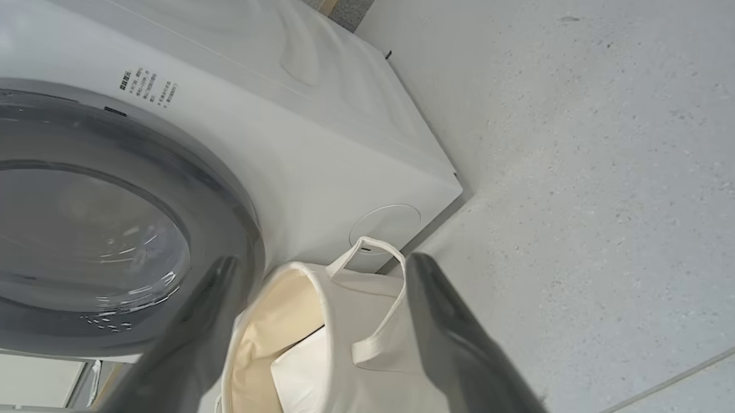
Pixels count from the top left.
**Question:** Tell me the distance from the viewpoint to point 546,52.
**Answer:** 596 mm

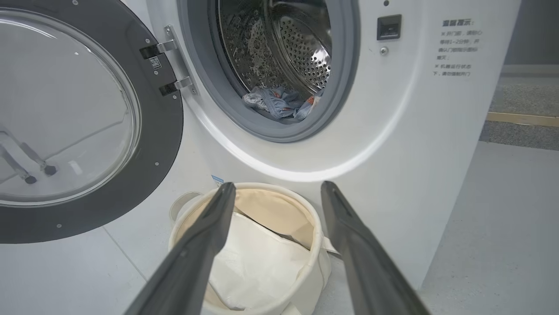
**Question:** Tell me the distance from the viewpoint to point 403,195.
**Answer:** 292 mm

